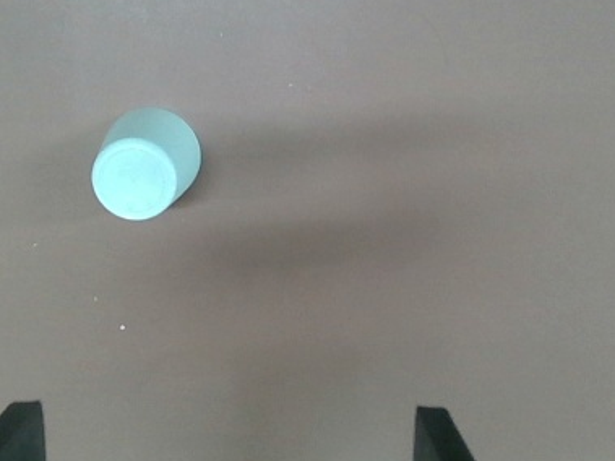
distance camera the spot at x=0, y=351
0.532 m
distance camera the spot at x=172, y=182
0.413 m
distance camera the spot at x=362, y=327
0.551 m
distance camera the spot at x=52, y=255
0.508 m
distance camera the spot at x=485, y=2
0.469 m
distance camera the spot at x=597, y=453
0.615 m
How much is the distance from the spot at x=0, y=351 to the spot at x=576, y=304?
0.499 m
